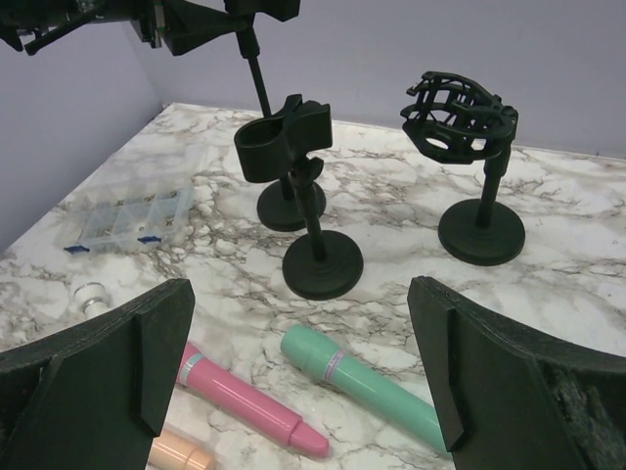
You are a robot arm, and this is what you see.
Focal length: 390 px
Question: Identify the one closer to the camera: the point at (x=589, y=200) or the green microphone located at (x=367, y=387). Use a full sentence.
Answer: Looking at the point at (x=589, y=200) and the green microphone located at (x=367, y=387), what sits nearer the lens is the green microphone located at (x=367, y=387).

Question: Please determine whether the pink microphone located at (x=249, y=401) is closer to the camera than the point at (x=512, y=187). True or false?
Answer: true

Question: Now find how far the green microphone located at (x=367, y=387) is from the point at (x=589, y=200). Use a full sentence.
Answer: The Euclidean distance from the point at (x=589, y=200) to the green microphone located at (x=367, y=387) measures 417 mm.

